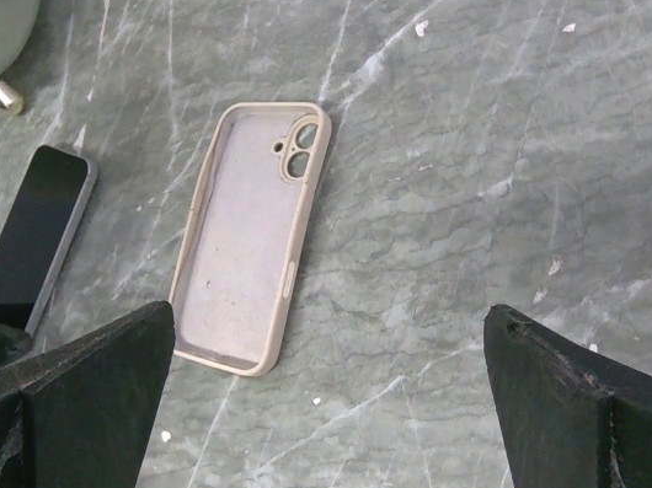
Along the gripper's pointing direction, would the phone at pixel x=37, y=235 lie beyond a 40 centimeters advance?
no
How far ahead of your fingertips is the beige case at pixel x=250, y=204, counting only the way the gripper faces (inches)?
5.3
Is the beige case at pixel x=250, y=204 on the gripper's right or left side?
left
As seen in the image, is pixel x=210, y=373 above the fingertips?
no
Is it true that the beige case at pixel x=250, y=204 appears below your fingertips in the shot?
no
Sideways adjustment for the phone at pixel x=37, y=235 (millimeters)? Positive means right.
-215
